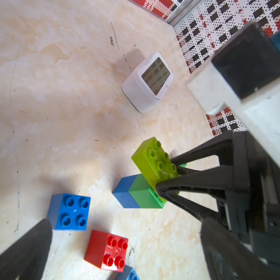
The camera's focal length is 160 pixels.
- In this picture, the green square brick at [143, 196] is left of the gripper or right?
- Right, that's it.
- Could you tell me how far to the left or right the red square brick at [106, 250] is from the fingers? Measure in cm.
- 2.1 cm to the left.
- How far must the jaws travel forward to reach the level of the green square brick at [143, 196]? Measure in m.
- The green square brick at [143, 196]: 0.082 m.
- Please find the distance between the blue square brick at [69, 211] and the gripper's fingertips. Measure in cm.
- Around 8.7 cm, I'd say.
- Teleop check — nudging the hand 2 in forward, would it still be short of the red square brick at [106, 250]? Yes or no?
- no
